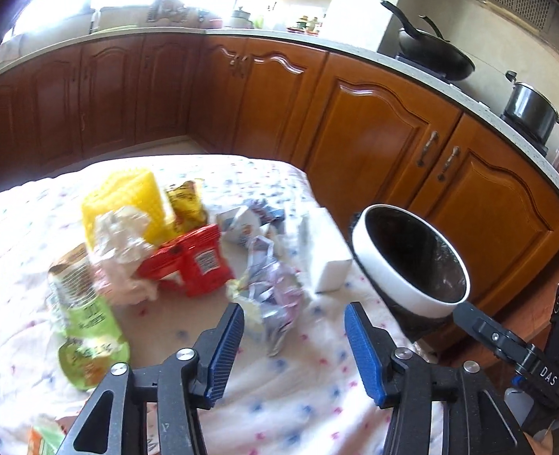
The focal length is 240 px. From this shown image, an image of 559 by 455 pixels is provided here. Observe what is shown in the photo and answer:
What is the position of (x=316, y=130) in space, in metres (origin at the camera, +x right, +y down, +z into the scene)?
(0.121, -0.329, 0.788)

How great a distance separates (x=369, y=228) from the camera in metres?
0.355

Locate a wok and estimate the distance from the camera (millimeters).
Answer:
(434, 53), 537 millimeters

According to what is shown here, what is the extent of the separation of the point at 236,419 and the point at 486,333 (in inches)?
7.19

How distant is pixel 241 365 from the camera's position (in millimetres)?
172

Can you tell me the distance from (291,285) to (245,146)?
1014 millimetres

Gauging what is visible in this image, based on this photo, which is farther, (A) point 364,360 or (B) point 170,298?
(B) point 170,298

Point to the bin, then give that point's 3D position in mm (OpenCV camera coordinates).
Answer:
(403,287), at (131, 63, 233)

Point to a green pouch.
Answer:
(89, 330)

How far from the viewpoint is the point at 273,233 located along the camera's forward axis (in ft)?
0.868

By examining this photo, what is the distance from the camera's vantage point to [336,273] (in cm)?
22.5

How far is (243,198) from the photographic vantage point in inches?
13.41

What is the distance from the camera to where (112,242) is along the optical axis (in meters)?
0.150

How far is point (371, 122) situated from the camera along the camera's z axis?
2.095 ft

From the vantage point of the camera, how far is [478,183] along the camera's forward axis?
0.478 m

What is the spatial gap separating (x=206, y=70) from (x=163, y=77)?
0.839 feet

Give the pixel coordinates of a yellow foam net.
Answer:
(123, 197)

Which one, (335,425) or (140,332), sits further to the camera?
(140,332)

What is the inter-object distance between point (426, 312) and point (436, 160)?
488 millimetres

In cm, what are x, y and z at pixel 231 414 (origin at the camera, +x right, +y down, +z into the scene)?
(-3.7, 13.3, 13.8)

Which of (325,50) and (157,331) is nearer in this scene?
(157,331)

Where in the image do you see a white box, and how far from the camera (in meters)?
(326, 253), 0.221 meters

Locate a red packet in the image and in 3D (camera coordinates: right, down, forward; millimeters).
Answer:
(197, 262), at (-66, 27, 189)
